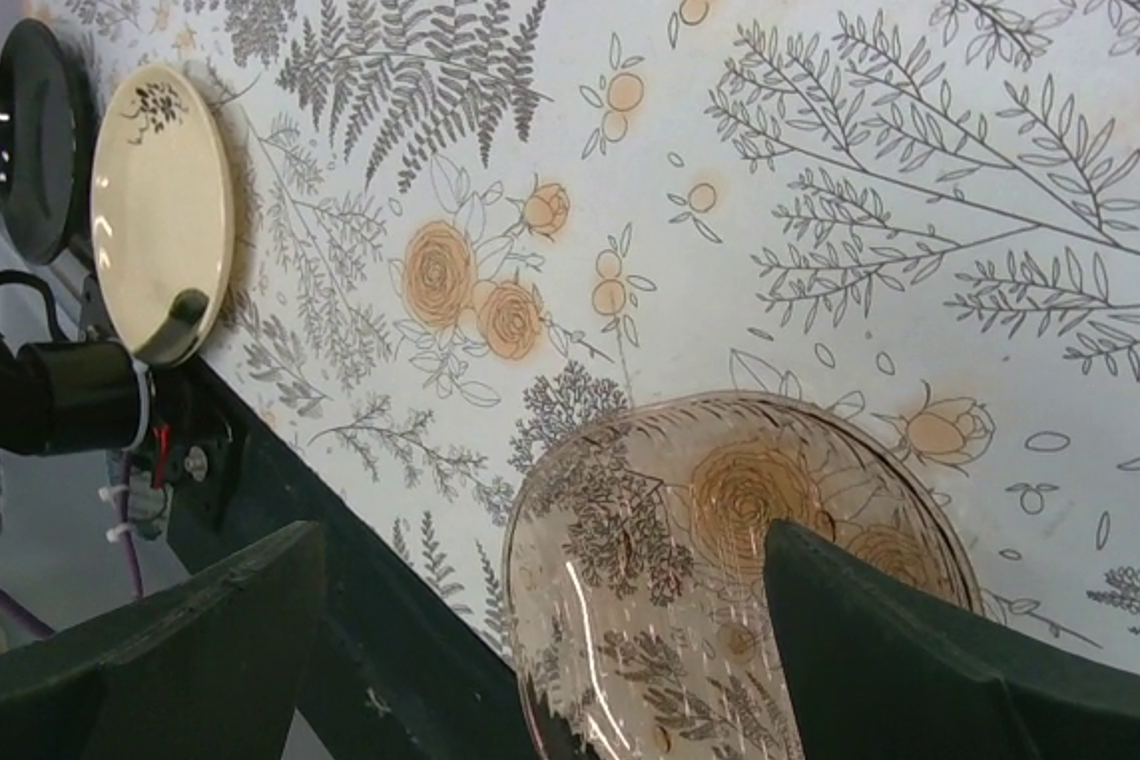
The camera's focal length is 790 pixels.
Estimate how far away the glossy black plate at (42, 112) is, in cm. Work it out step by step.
Real size ~ 14.2 cm
Edges: (42, 24), (42, 262)
Size in the image = 262 - 24 = 238 px
Depth = focal length * real size / size in the image = 790 * 14.2 / 238 = 47.1 cm
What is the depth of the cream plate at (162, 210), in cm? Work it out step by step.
Real size ~ 14.8 cm
Edges: (163, 66), (163, 366)
Size in the image = 366 - 66 = 300 px
Depth = focal length * real size / size in the image = 790 * 14.8 / 300 = 39.0 cm
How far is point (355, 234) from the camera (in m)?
0.322
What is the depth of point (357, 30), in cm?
30.9
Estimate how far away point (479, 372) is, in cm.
28.5
